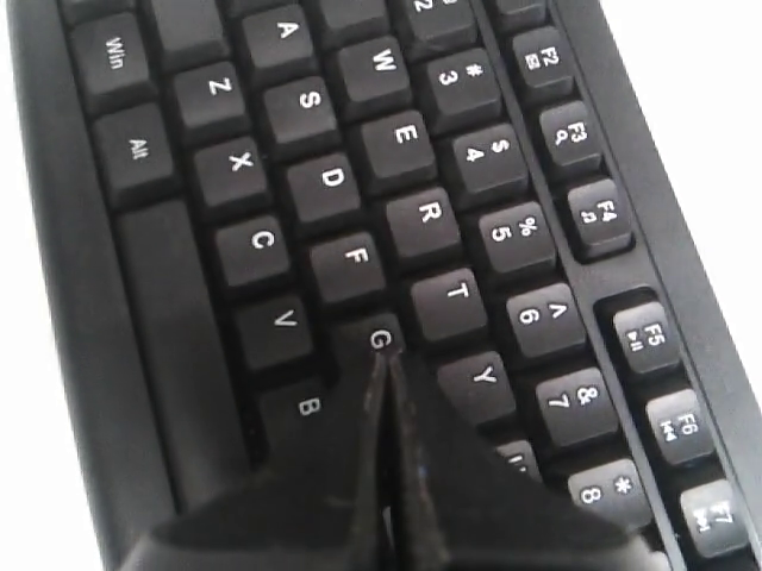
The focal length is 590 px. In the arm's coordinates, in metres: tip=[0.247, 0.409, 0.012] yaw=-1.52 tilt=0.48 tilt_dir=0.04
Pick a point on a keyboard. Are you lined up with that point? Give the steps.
Keyboard: at (333, 179)
Going straight down, the gripper lands at: (386, 422)
Error right in the image: about -0.012 m
Error up in the image: about 0.054 m
Image right, in the arm's axes = (cos(yaw), sin(yaw)) = (cos(-1.52), sin(-1.52)) = (0.051, -0.999)
Image up, in the arm's axes = (-sin(yaw), cos(yaw)) = (0.999, 0.051)
Move = error right * image right + error up * image up = -0.012 * (0.051, -0.999) + 0.054 * (0.999, 0.051) = (0.053, 0.015) m
Goal = tip + move = (0.247, 0.409) + (0.053, 0.015) = (0.300, 0.424) m
Length of the move = sqrt(0.053^2 + 0.015^2) = 0.055 m
Lined up (within 0.02 m)? 0.055 >= 0.02, so no
